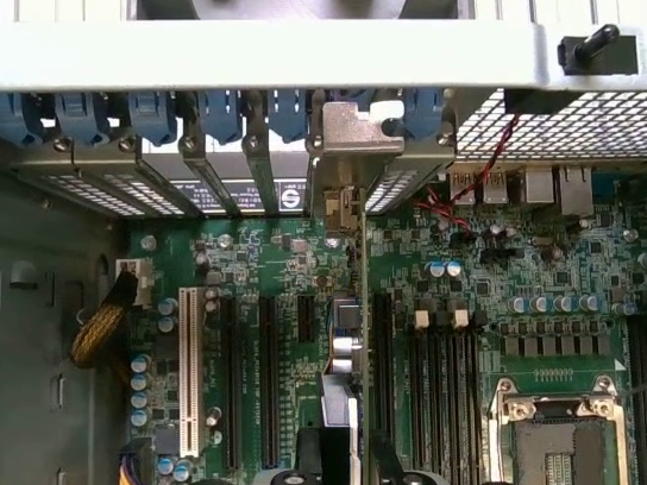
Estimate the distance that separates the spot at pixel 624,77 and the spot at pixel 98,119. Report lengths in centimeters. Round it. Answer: 14
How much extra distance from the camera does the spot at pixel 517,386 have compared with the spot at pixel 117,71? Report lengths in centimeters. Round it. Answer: 15
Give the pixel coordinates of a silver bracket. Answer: 357,139
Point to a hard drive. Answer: hard drive not found
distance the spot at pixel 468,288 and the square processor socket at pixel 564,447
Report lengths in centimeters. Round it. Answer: 10
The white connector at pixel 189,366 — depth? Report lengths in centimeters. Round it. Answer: 24
